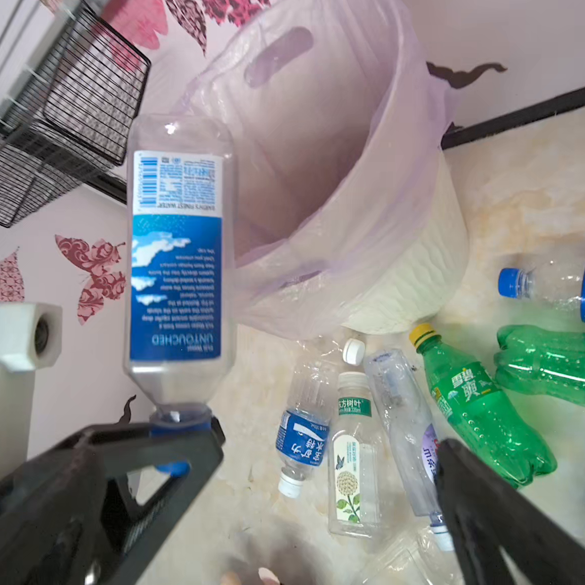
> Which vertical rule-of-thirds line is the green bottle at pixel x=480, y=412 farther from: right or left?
left
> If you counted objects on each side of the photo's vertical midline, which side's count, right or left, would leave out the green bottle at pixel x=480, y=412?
left
